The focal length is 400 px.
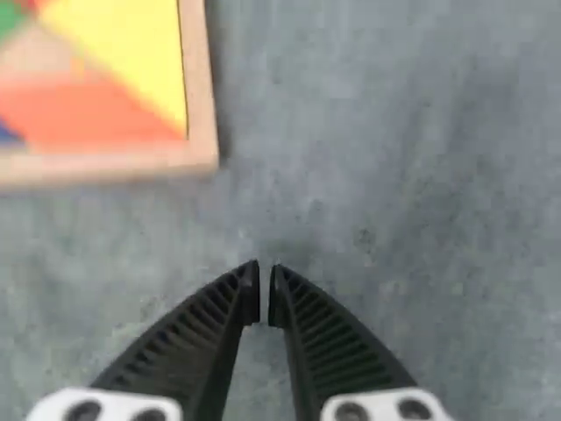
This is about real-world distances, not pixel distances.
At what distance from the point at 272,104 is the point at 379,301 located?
0.080m

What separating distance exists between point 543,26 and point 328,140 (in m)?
0.098

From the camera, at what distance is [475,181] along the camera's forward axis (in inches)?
5.75

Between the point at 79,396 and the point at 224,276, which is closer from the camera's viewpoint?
the point at 79,396

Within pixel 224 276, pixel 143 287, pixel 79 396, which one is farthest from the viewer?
pixel 143 287

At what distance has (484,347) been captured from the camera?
139 mm

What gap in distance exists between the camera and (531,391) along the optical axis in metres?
0.138

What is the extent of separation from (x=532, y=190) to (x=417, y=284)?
55 mm

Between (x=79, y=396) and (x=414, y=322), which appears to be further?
(x=414, y=322)

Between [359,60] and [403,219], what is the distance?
0.062 metres

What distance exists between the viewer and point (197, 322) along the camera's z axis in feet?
0.321

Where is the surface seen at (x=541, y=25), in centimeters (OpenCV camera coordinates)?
(10.4, -7.0, 15.5)

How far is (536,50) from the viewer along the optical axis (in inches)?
6.04

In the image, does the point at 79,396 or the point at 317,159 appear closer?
the point at 79,396

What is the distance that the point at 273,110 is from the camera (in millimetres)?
146

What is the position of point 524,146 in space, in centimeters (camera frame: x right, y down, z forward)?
(9.2, -2.2, 14.8)

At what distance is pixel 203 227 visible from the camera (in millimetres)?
140

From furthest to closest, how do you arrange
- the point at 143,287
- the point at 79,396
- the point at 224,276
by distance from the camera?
the point at 143,287 → the point at 224,276 → the point at 79,396

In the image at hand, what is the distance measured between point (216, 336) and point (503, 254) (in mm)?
108

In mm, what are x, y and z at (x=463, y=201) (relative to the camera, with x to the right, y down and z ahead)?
(68, -2, 145)

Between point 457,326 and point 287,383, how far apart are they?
62mm

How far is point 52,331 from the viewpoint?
0.132 metres

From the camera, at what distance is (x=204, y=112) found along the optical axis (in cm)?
13.5
